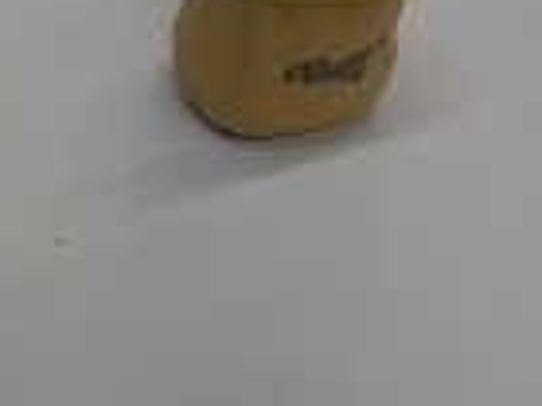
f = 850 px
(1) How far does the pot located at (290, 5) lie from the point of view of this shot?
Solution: 0.276 m
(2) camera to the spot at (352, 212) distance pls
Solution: 0.296 m
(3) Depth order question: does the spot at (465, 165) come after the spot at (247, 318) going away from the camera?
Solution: Yes
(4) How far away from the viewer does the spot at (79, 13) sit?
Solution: 0.359 m
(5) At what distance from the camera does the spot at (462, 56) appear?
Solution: 0.373 m
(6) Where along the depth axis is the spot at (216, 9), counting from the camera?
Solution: 0.285 m
